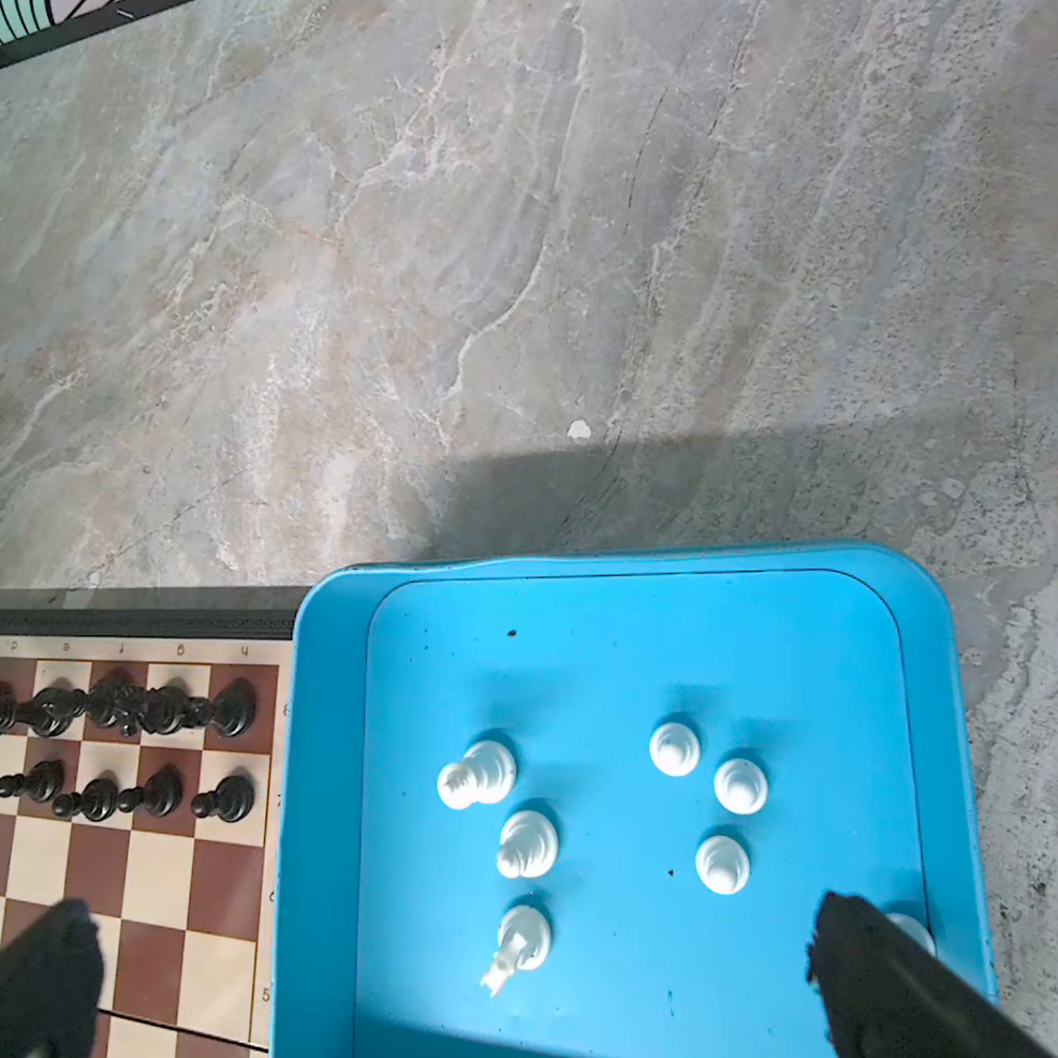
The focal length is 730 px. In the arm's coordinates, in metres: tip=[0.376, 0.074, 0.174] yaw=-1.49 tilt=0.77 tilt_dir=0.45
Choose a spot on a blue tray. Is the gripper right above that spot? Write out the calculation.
Blue tray: pixel (649, 1056)
Where the gripper would land: (604, 803)
Error right in the picture ~ 0.010 m
Error up in the picture ~ -0.070 m
Picture right, in the arm's axes = (cos(yaw), sin(yaw)) = (cos(-1.49), sin(-1.49)) = (0.081, -0.997)
Picture up, in the arm's axes = (-sin(yaw), cos(yaw)) = (0.997, 0.081)
Move = error right * picture right + error up * picture up = 0.010 * (0.081, -0.997) + (-0.070) * (0.997, 0.081) = (-0.069, -0.016) m
Target = tip + move = (0.376, 0.074) + (-0.069, -0.016) = (0.307, 0.058) m
Length of the move = sqrt((-0.069)**2 + (-0.016)**2) = 0.071 m
Lined up (within 0.02 m)? 0.071 >= 0.02, so no
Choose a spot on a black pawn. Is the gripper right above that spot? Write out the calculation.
Black pawn: pixel (234, 796)
Where the gripper would land: (604, 803)
Error right in the picture ~ -0.134 m
Error up in the picture ~ 0.000 m
Picture right, in the arm's axes = (cos(yaw), sin(yaw)) = (cos(-1.49), sin(-1.49)) = (0.081, -0.997)
Picture up, in the arm's axes = (-sin(yaw), cos(yaw)) = (0.997, 0.081)
Move = error right * picture right + error up * picture up = -0.134 * (0.081, -0.997) + 0.000 * (0.997, 0.081) = (-0.011, 0.134) m
Target = tip + move = (0.376, 0.074) + (-0.011, 0.134) = (0.365, 0.208) m
Length of the move = sqrt((-0.011)**2 + 0.134**2) = 0.134 m
Lined up (within 0.02 m)? 0.134 >= 0.02, so no
